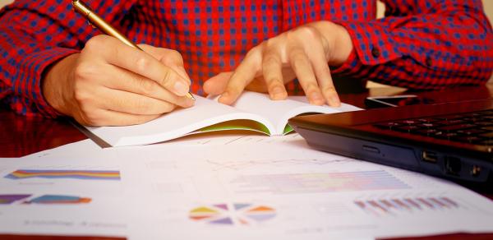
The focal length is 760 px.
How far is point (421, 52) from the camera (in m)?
0.999
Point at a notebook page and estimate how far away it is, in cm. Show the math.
Position in the image: (173, 123)
Edge pixels: (96, 135), (260, 117)
Size in pixels = sqrt((260 - 96)**2 + (135 - 117)**2) = 165 px
Actual size ~ 15.0 cm
Depth = focal length * actual size / size in pixels = 760 * 15.0 / 165 = 69.1 cm
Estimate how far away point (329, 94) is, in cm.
78.8
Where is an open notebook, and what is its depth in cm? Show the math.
Position in the image: (215, 119)
Edge pixels: (89, 134), (356, 107)
Size in pixels = sqrt((356 - 89)**2 + (134 - 107)**2) = 268 px
Actual size ~ 24.7 cm
Depth = focal length * actual size / size in pixels = 760 * 24.7 / 268 = 70.0 cm
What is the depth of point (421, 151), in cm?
55.1
